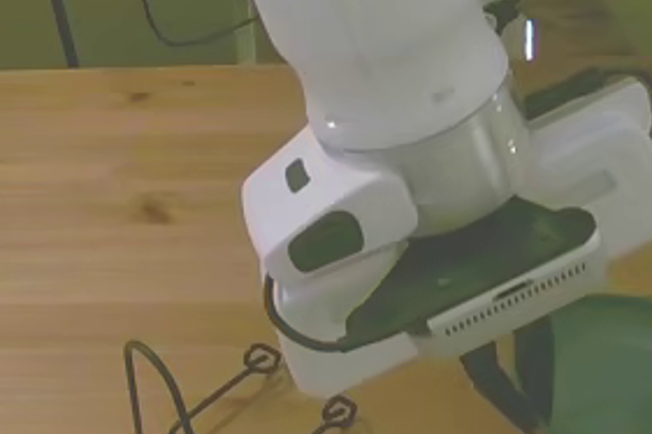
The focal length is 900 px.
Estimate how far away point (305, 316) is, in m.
0.40
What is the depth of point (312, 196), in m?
0.37
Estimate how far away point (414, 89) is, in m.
0.34
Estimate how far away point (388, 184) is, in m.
0.35
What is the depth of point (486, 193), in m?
0.36
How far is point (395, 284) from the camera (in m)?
0.40
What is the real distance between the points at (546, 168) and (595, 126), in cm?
2.8
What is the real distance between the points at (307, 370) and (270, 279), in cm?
5.4
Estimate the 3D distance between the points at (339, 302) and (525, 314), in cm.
9.7
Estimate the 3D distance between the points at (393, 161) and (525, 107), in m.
0.08
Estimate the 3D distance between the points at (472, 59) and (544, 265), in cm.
12.3
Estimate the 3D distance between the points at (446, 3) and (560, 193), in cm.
12.3
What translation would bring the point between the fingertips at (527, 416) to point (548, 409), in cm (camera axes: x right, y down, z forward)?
0.8, -0.8, -1.5
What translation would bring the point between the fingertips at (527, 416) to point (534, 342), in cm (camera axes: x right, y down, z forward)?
-0.4, -4.9, -3.8
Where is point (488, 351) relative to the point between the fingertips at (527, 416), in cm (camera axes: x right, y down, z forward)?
-2.8, -4.5, -4.2
